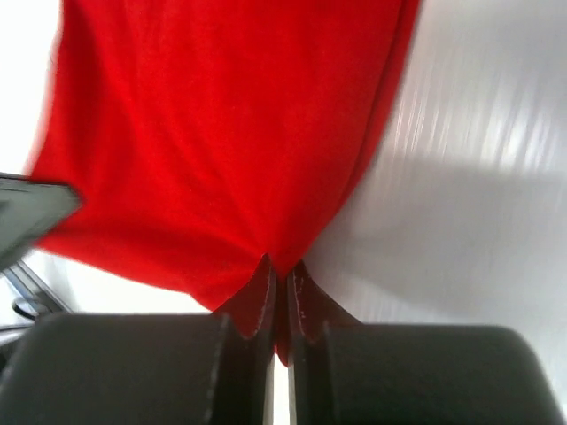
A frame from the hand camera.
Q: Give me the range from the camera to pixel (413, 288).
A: Roughly 13.4 centimetres
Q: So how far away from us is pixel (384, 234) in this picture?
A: Roughly 13.6 centimetres
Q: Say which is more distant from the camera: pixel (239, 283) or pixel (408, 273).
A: Pixel (239, 283)
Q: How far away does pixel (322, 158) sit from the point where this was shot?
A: Roughly 12.7 centimetres
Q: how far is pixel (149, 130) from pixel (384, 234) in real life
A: Roughly 13.0 centimetres
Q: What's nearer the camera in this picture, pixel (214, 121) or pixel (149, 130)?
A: Pixel (214, 121)
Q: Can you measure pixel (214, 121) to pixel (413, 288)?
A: Roughly 11.0 centimetres
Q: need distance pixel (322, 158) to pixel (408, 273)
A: Roughly 5.5 centimetres
